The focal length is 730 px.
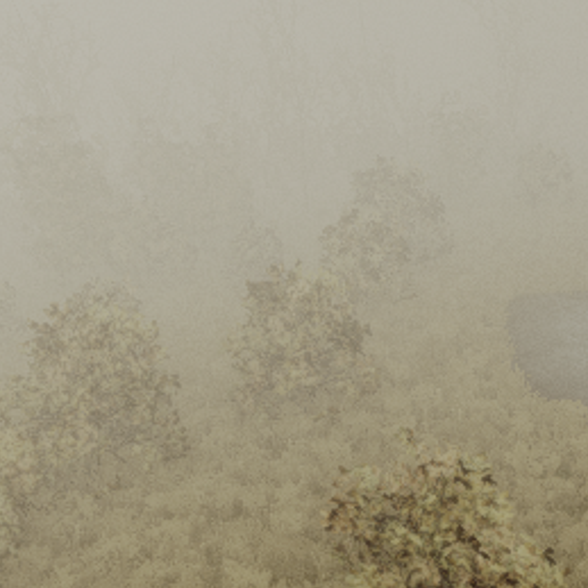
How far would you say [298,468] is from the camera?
12293mm

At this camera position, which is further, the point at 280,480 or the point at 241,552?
the point at 280,480

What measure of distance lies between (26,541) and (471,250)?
1542 cm

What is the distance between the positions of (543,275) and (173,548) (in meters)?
13.8

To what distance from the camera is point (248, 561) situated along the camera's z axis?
10.3 m

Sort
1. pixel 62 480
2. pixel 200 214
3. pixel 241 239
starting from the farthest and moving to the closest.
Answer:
pixel 200 214
pixel 241 239
pixel 62 480

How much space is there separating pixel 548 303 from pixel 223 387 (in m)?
9.24

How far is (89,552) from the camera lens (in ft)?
36.3

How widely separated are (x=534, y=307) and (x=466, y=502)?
488 inches

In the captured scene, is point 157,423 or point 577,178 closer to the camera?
point 157,423

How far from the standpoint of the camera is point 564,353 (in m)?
16.3

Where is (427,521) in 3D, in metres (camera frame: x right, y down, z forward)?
(1.32, 2.14, 7.57)

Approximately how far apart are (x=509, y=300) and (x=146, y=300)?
1089cm

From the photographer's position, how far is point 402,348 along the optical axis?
55.2ft

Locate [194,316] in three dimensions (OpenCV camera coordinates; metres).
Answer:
(-2.77, 0.47, 20.78)

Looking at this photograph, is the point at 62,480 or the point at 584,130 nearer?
the point at 62,480

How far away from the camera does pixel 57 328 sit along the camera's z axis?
1235cm

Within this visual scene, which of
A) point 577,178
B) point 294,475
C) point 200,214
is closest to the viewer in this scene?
point 294,475

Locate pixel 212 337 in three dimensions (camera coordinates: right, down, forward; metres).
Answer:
(-2.13, 0.97, 19.66)

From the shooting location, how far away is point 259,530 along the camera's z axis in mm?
10862

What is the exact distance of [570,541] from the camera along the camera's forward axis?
9496 millimetres

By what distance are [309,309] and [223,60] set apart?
20.5m
